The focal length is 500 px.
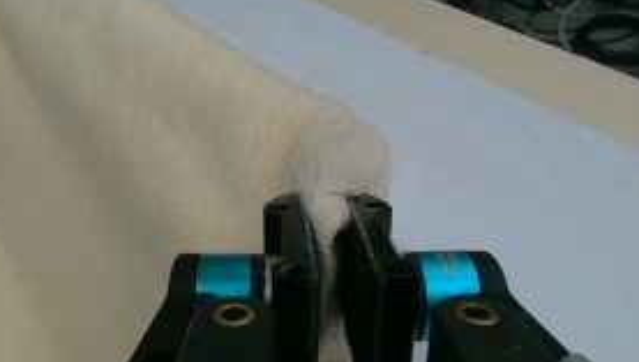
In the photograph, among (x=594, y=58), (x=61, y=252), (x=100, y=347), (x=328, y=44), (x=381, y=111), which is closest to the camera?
(x=100, y=347)

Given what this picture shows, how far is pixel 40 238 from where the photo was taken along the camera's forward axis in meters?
0.253

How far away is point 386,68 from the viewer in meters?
0.339

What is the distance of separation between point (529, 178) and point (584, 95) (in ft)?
0.291

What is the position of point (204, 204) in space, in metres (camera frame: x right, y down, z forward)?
(-0.040, 0.008, 0.169)

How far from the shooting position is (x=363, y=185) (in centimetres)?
13.0

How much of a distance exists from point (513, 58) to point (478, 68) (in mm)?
28

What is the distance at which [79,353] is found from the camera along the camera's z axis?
214mm

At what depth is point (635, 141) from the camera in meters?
0.282

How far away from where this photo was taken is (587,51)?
1.341 m

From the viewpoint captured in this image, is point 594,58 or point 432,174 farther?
point 594,58

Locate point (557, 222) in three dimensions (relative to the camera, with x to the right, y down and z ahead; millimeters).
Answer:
(110, 20, 245)

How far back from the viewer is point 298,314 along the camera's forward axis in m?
0.077

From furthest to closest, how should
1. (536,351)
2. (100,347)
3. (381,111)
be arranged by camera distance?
(381,111), (100,347), (536,351)

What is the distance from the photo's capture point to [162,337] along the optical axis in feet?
0.232

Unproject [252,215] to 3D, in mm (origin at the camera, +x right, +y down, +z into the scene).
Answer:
(-22, 11, 159)

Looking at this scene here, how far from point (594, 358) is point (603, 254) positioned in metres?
0.051

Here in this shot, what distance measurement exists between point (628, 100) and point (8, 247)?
366 mm

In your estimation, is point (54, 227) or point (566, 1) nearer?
point (54, 227)

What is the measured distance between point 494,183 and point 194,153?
160 mm

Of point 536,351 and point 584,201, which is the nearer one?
point 536,351

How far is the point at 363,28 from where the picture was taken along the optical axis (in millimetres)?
372

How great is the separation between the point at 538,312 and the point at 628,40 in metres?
1.380
